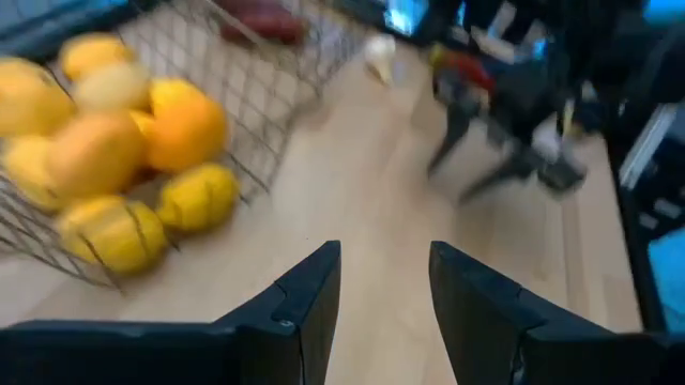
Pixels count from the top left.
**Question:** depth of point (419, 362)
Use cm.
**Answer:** approx. 30.5 cm

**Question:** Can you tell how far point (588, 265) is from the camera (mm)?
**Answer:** approx. 426 mm

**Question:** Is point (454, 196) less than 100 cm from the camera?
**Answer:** yes

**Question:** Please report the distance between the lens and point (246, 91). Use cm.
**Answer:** approx. 43.9 cm

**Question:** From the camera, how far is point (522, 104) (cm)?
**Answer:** approx. 32.0 cm

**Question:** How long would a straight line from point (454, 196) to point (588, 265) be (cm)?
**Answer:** approx. 18.7 cm

